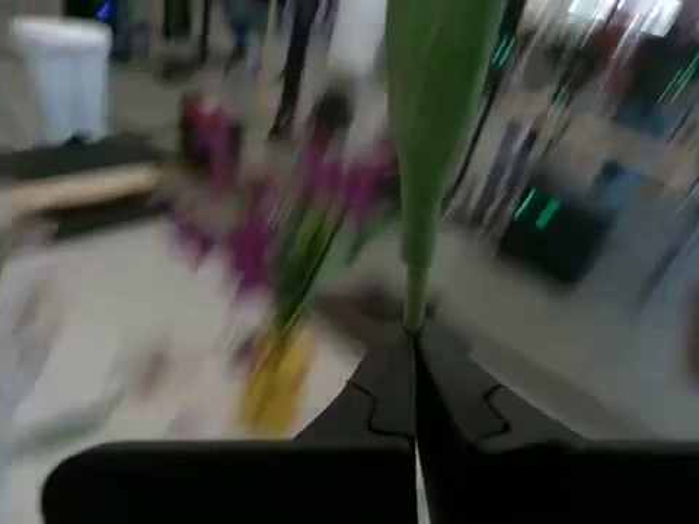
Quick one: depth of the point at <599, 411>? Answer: The z-distance from the camera to the point at <599, 411> is 1993 mm.
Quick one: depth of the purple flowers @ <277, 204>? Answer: The z-distance from the camera to the purple flowers @ <277, 204> is 370 mm.
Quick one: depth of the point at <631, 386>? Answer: The z-distance from the camera to the point at <631, 386> is 2201 mm.
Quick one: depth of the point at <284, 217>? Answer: The z-distance from the camera to the point at <284, 217> is 370 mm.
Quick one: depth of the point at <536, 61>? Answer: The z-distance from the camera to the point at <536, 61> is 3139 mm.
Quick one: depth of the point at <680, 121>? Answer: The z-distance from the camera to the point at <680, 121> is 3103 mm.
